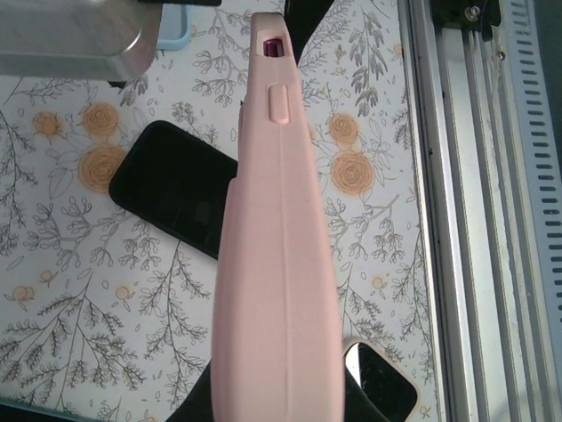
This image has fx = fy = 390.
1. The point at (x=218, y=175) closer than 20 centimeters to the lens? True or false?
false
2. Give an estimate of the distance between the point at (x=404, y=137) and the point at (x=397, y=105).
3.1 centimeters
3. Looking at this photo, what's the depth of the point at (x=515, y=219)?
35.9 centimeters
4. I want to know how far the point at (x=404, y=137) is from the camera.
35.6 centimeters
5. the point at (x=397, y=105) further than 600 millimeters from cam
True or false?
false
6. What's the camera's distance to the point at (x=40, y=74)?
8.8 centimeters
